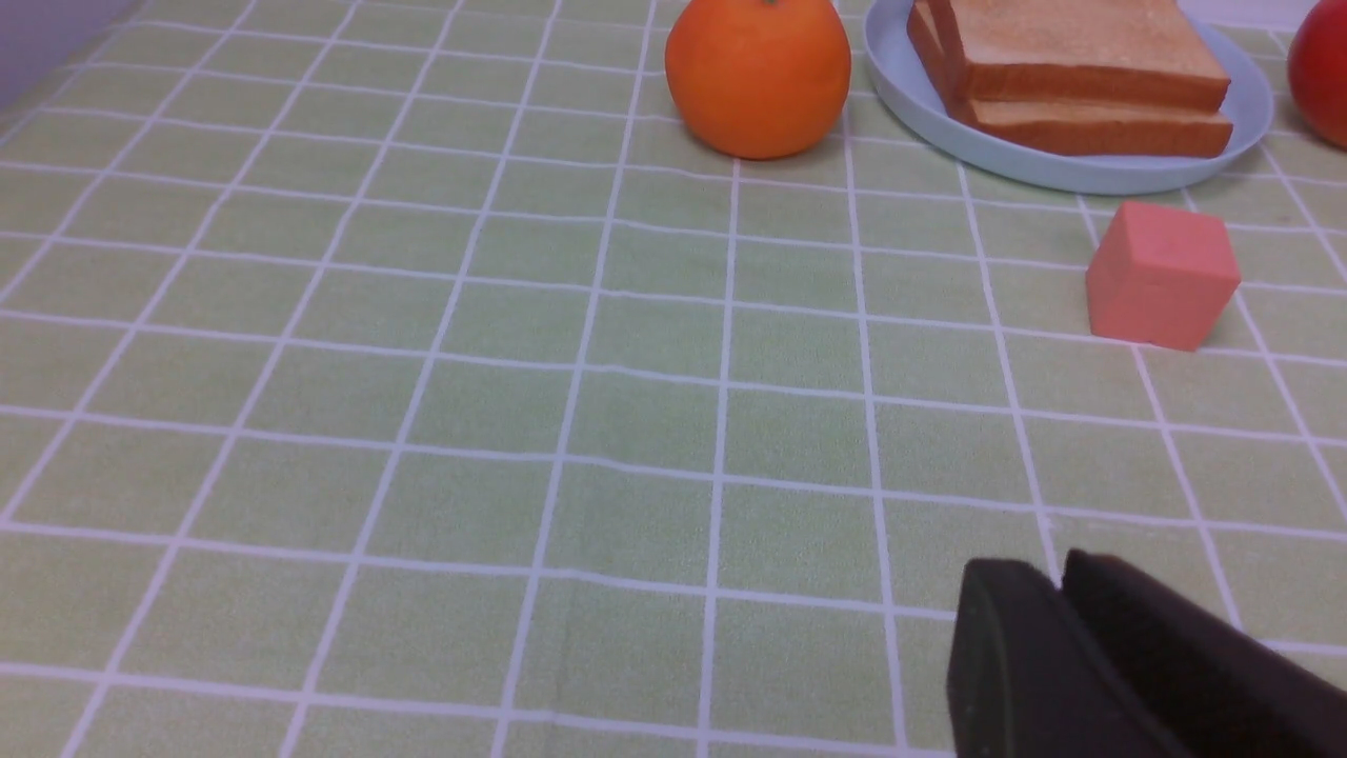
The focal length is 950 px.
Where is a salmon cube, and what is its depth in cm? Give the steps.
Location: (1161, 275)
Edge pixels: (1152, 344), (1175, 208)
Span in pixels = sqrt((1175 - 1152)**2 + (344 - 208)**2) = 138 px
Real span ~ 4.8 cm
Depth = focal length * real span / span in pixels = 950 * 4.8 / 138 = 33.0 cm
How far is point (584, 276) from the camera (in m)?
0.342
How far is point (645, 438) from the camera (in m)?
0.291
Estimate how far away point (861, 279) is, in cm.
35.2
